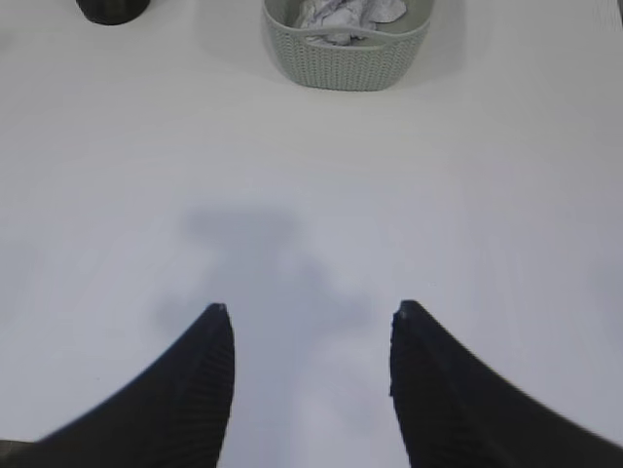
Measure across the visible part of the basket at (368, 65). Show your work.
Physical span ≈ 13.1 cm
Opposite edges: (273, 45), (420, 45)
Span in pixels = 420 - 273 = 147 px
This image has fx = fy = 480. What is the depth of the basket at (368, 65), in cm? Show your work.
Depth = focal length · physical span / span in pixels = 480 · 13.1 / 147 = 42.8 cm
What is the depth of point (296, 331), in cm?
39.6
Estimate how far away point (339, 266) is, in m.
0.416
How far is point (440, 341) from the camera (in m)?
0.095
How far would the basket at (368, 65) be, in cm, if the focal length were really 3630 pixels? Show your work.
Depth = focal length · physical span / span in pixels = 3630 · 13.1 / 147 = 323.5 cm
